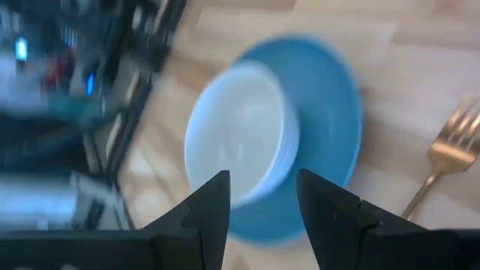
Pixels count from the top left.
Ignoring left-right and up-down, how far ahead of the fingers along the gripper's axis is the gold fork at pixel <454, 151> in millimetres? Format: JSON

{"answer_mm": 73}

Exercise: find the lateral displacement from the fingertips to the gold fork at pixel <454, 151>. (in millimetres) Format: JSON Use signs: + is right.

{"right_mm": 151}

